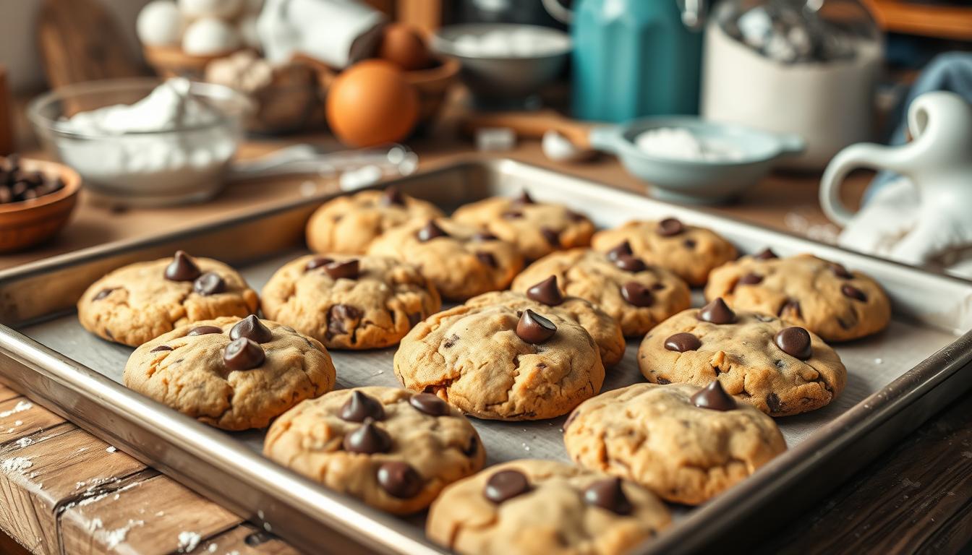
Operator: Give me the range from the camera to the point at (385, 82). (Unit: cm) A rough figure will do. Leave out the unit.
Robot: 93
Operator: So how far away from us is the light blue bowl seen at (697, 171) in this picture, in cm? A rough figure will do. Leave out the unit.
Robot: 85
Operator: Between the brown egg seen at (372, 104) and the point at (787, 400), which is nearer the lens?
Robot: point at (787, 400)
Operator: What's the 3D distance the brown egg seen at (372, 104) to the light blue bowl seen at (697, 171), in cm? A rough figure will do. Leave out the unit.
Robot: 22
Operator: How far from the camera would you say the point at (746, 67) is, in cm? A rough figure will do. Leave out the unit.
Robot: 90
